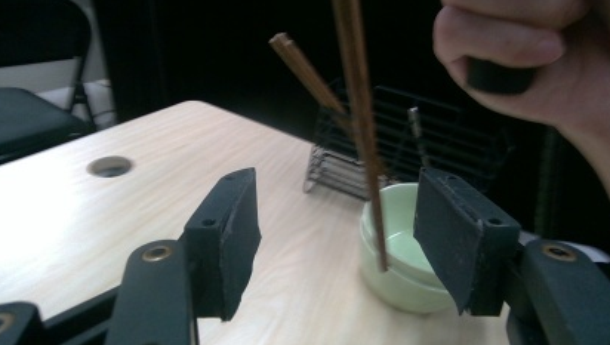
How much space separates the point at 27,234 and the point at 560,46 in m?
0.419

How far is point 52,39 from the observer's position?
0.772m

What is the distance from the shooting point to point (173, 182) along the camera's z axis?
1.344ft

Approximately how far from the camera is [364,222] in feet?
0.966

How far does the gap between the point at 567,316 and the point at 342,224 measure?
0.357m

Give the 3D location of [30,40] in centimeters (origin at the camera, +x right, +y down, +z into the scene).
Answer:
(-62.7, -30.1, 73.1)

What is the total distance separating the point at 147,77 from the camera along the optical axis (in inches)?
56.12

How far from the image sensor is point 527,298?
0.063 metres

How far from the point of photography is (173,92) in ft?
4.957

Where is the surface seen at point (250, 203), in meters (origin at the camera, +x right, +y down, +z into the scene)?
(-0.015, 0.009, 0.090)

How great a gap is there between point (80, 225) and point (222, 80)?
3.613 feet

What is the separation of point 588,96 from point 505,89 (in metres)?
0.036

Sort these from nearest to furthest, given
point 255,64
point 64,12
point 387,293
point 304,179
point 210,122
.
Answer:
point 387,293
point 304,179
point 210,122
point 64,12
point 255,64

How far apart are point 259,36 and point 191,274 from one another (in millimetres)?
1193

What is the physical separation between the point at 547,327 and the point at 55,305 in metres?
0.324

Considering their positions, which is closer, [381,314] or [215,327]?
[215,327]

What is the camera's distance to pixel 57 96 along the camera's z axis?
142.4 centimetres

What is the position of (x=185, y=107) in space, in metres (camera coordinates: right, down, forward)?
(-0.222, -0.122, 0.598)

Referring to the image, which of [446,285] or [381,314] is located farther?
[381,314]

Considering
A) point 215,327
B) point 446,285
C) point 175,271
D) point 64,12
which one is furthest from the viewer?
point 64,12

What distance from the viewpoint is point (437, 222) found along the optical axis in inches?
3.47

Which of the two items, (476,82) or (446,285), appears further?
(476,82)

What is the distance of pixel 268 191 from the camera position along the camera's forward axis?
431 mm
